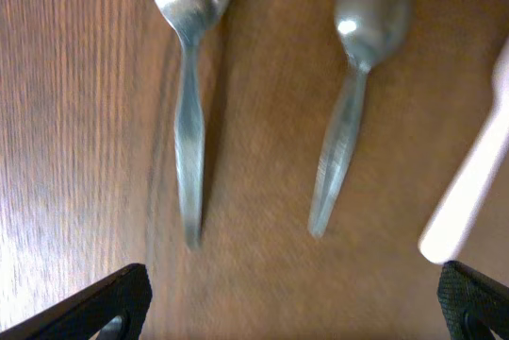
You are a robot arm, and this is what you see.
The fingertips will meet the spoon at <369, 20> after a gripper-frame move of 34mm to the right, 73mm up and 81mm forward.
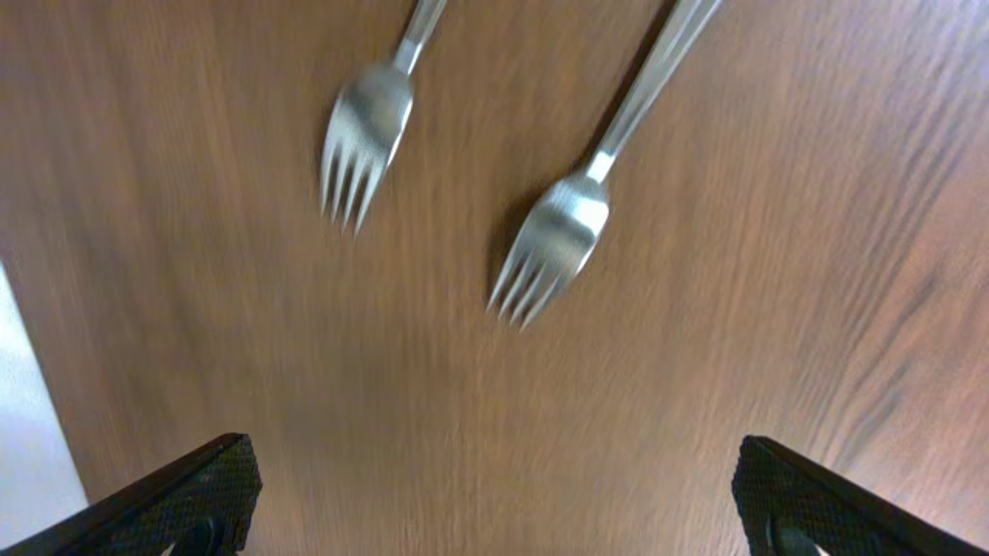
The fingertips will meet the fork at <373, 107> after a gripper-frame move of 43mm to the left, 52mm up and 118mm forward.
